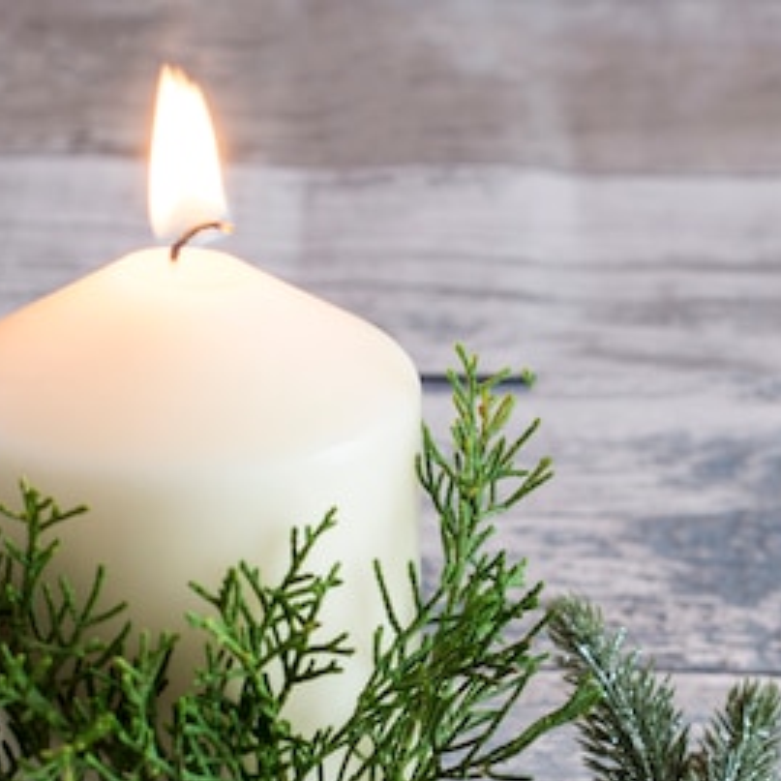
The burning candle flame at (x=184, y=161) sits 544mm from the camera.
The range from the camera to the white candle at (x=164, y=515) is 516mm.
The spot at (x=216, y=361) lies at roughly 523mm from the camera.
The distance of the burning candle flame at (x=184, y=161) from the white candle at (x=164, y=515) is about 62mm.
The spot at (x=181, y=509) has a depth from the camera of 516mm.
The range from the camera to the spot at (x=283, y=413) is 523mm.
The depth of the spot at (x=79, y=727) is 515mm.
